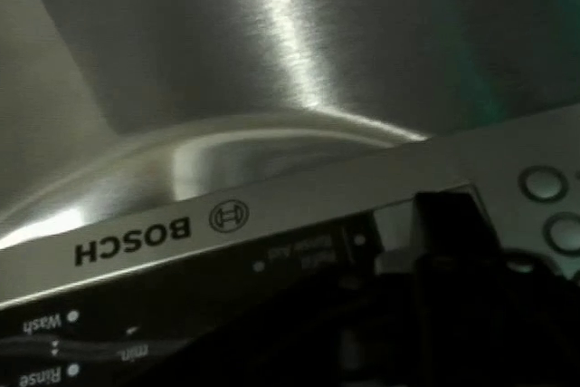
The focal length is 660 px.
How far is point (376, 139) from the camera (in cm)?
22.5
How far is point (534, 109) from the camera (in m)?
0.224
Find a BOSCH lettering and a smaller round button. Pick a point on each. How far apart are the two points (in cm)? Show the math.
BOSCH lettering: pixel (124, 244), depth ≈ 19.0 cm
Smaller round button: pixel (543, 182), depth ≈ 18.6 cm
Offset across the image ≈ 12.0 cm
Depth offset = 19.0 - 18.6 = 0.4 cm
Total distance = sqrt(offset across the image^2 + depth offset^2) = sqrt(12.0^2 + 0.4^2) = 12.0 cm
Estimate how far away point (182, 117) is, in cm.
24.8
